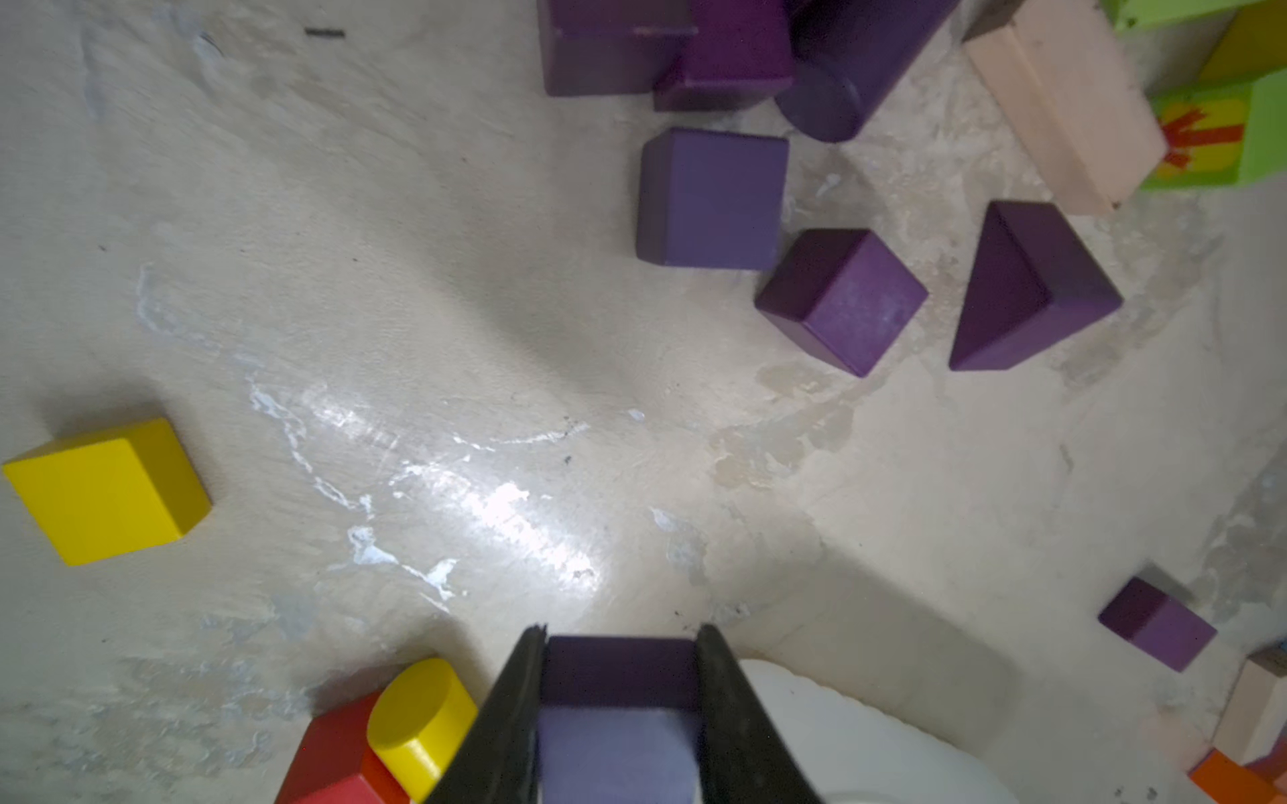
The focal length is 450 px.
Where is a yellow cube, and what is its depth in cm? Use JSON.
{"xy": [109, 490], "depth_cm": 11.7}
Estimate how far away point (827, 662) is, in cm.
21.1
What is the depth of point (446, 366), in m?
0.139
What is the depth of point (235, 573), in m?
0.146
